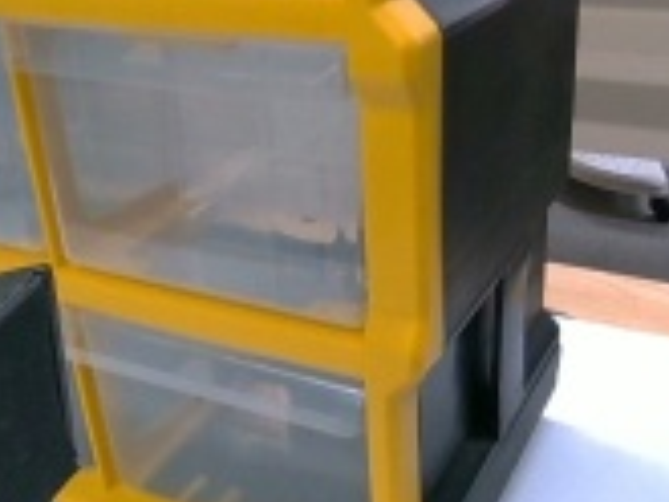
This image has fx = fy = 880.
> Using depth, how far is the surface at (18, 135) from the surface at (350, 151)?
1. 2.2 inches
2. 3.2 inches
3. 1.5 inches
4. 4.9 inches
4
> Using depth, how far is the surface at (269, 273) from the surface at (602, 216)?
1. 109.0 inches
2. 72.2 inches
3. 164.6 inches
2
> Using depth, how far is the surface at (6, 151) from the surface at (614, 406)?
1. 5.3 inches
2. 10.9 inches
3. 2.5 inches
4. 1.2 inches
2
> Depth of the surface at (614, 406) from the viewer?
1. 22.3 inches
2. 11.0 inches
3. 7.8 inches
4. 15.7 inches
4
